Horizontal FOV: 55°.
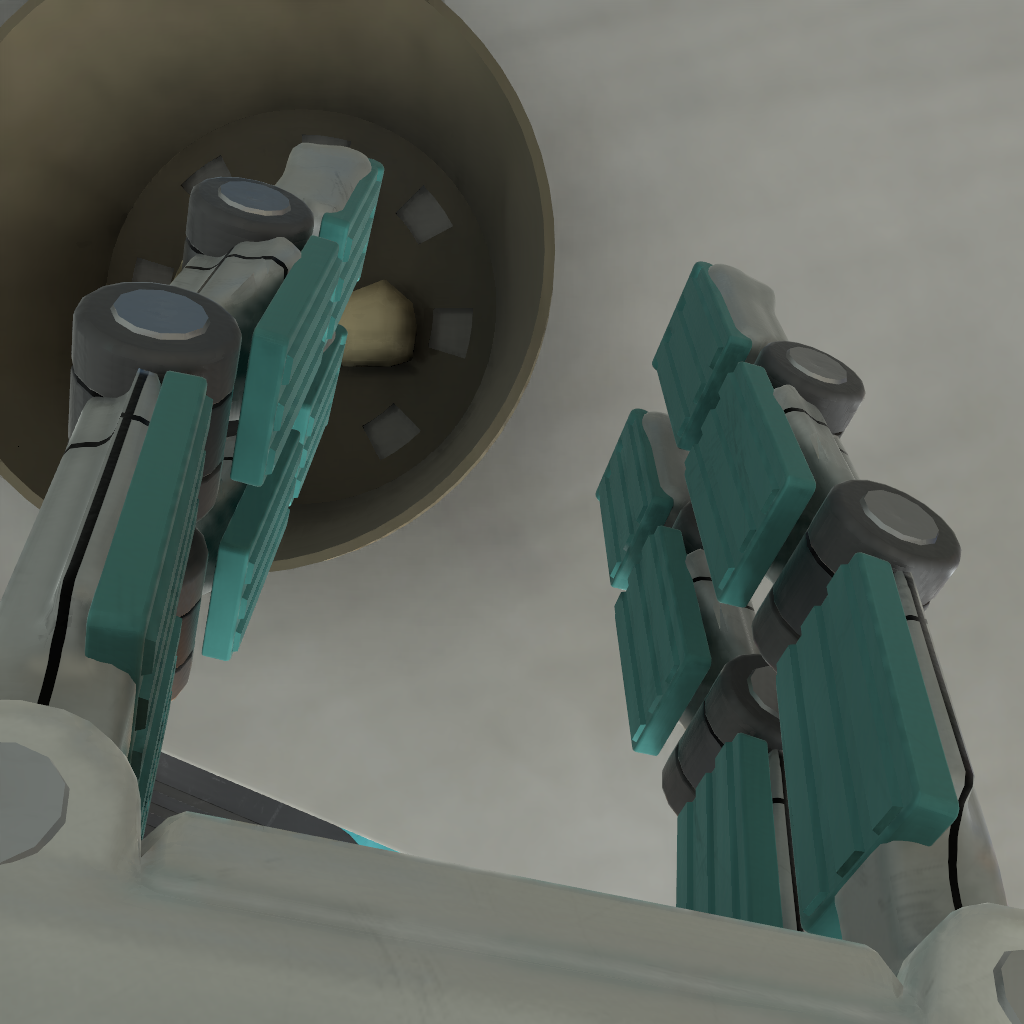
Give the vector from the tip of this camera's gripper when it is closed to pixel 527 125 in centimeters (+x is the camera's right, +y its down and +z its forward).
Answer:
(0.5, -5.9, 4.3)

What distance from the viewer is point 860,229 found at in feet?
0.808

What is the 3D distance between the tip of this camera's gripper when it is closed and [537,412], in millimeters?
102

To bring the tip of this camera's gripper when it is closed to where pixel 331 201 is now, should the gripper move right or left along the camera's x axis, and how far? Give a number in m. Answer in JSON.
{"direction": "left", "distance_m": 0.021}

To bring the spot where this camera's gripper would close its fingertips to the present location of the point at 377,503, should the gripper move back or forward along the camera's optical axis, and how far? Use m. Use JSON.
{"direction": "forward", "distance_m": 0.075}

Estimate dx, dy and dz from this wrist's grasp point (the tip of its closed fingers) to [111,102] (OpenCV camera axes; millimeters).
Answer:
(-89, -77, 75)

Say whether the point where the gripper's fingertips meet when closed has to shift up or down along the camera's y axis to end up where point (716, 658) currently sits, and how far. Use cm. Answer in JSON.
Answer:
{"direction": "down", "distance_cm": 3.6}

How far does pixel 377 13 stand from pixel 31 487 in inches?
4.76

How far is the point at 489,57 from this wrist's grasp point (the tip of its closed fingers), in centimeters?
8.4

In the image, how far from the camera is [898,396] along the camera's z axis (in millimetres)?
246

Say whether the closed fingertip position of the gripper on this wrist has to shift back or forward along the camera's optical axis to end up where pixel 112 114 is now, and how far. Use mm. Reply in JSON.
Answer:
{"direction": "forward", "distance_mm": 78}

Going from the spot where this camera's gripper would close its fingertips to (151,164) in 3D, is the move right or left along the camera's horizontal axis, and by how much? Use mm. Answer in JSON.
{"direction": "left", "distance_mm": 88}

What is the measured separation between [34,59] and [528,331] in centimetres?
11.7

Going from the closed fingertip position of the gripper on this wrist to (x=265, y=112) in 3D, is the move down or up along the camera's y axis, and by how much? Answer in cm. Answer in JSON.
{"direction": "up", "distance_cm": 8.5}

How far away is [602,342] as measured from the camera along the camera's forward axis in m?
0.248

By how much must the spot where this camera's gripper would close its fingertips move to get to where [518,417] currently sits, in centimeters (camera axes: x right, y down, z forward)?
(0.4, -0.8, 10.1)

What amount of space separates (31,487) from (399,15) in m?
0.122

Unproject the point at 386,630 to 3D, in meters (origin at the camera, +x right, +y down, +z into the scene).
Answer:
(-0.032, 0.030, 0.250)

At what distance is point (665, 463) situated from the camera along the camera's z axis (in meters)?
0.156

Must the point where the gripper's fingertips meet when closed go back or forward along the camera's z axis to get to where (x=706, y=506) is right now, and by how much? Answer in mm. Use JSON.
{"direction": "back", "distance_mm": 24}
